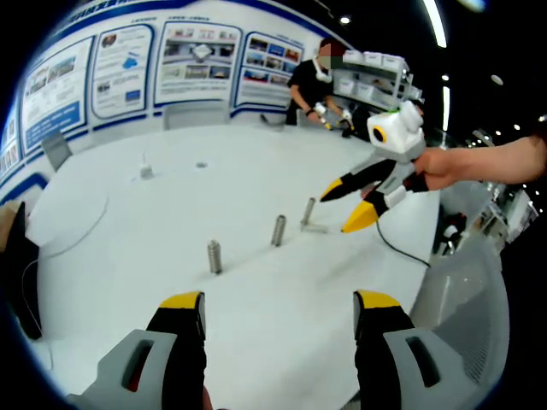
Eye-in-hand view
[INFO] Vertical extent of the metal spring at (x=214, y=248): 5.7 cm
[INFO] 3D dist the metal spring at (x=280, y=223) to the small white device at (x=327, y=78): 144.1 cm
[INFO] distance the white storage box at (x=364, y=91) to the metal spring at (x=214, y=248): 271.4 cm
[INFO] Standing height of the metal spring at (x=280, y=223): 5.2 cm
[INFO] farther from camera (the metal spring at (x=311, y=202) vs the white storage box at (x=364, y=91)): the white storage box
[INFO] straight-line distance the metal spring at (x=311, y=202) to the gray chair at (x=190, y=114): 94.2 cm
